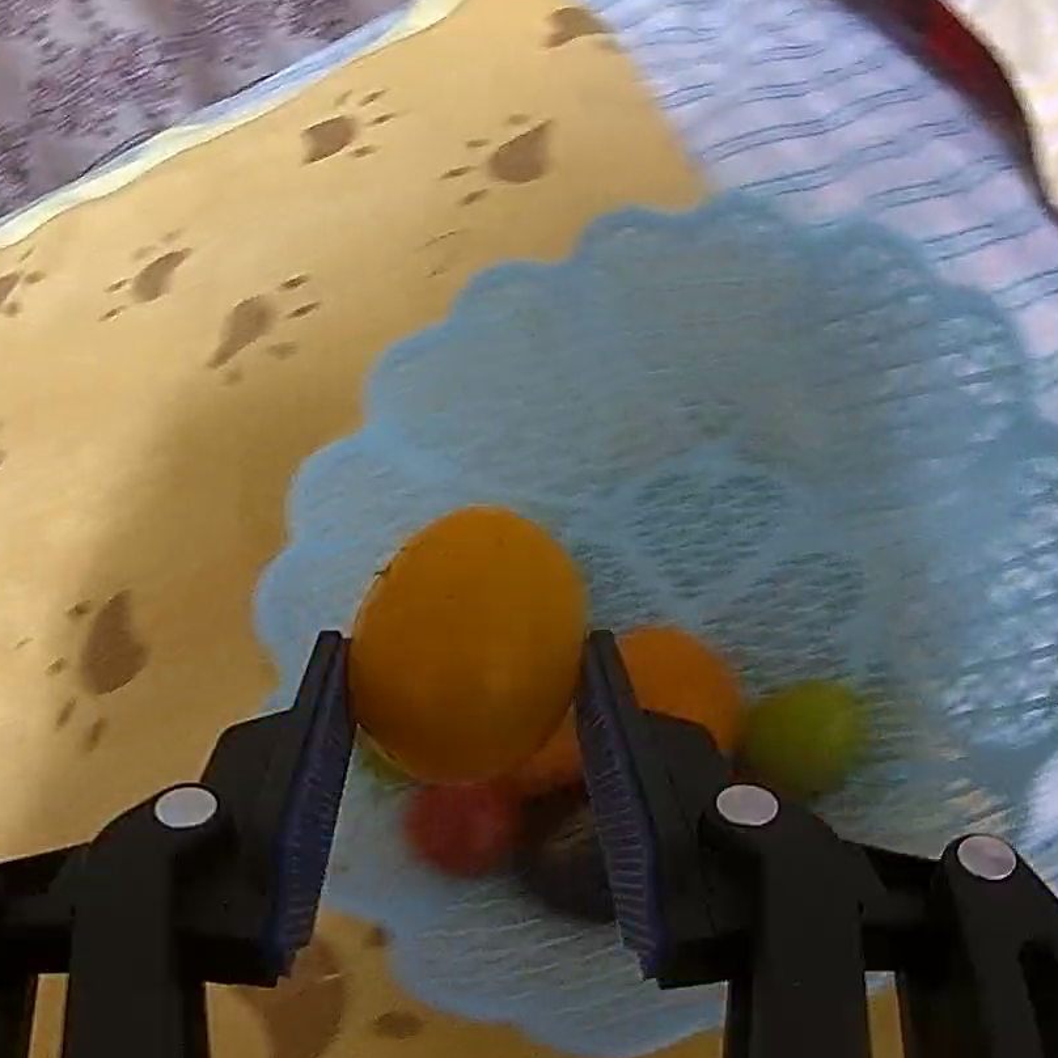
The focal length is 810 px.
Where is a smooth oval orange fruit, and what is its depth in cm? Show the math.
Pixel: (470, 627)
Edges: (392, 762), (546, 531)
Size in the image = √((546 − 392)² + (762 − 531)²) = 278 px
Real size ≈ 4.1 cm
Distance from the camera = focal length × real size ÷ size in the image = 810 × 4.1 ÷ 278 = 11.9 cm
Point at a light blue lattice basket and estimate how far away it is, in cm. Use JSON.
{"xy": [783, 444], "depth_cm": 22.1}
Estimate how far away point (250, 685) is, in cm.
25.7
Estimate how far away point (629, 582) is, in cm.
22.7
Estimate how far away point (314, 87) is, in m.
0.49
